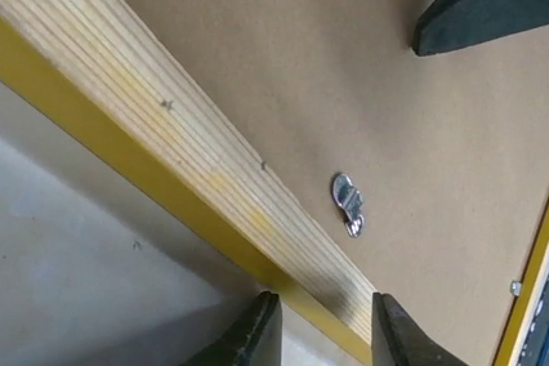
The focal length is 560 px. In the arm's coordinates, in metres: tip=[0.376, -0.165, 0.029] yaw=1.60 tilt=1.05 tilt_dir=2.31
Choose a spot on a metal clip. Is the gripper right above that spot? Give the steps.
Metal clip: at (344, 192)
Going straight down, the gripper lands at: (324, 306)
Gap right in the image ≈ 0.015 m
Gap up in the image ≈ 0.029 m
Image right, in the arm's axes = (cos(yaw), sin(yaw)) = (cos(1.60), sin(1.60)) = (-0.029, 1.000)
Image up, in the arm's axes = (-sin(yaw), cos(yaw)) = (-1.000, -0.029)
Move = gap right × image right + gap up × image up = 0.015 × (-0.029, 1.000) + 0.029 × (-1.000, -0.029) = (-0.029, 0.014) m
New position = tip + move = (0.376, -0.165) + (-0.029, 0.014) = (0.347, -0.151) m
Distance to move = √((-0.029)² + 0.014²) = 0.032 m
Lined up (within 0.02 m)? 0.032 ≥ 0.02, so no
